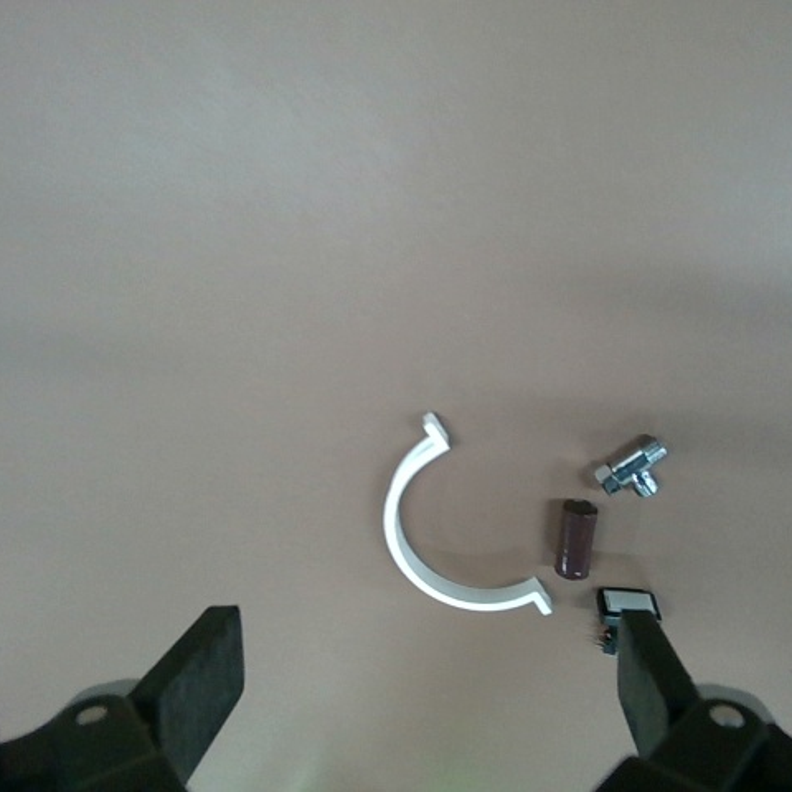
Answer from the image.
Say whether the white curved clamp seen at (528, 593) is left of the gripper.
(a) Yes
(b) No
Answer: (b)
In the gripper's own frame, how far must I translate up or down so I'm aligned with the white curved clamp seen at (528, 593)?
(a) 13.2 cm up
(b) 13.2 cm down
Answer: (b)
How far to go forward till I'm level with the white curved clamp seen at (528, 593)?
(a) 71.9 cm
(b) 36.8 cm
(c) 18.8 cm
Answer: (b)
